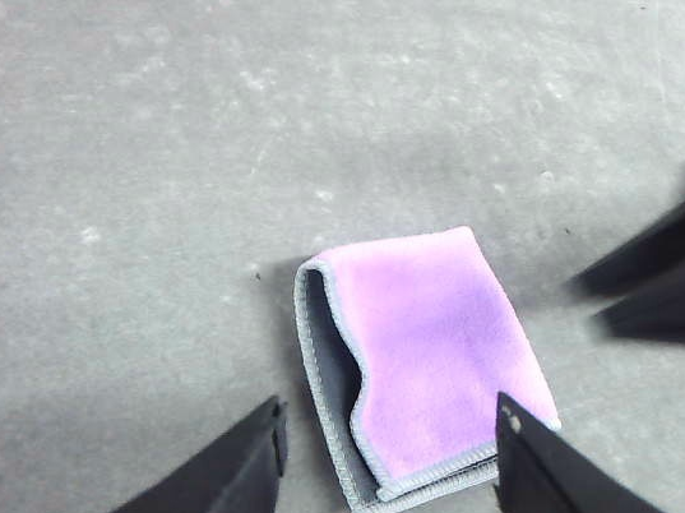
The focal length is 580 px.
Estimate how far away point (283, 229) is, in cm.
32.3
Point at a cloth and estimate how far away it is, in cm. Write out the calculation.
Location: (413, 340)
Opposite edges: (365, 243), (463, 486)
Apparent span = √((463 - 365)² + (486 - 243)²) = 262 px
Physical span ≈ 12.7 cm
Depth = focal length × physical span / apparent span = 580 × 12.7 / 262 = 28.1 cm
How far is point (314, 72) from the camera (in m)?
0.393
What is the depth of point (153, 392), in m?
0.258
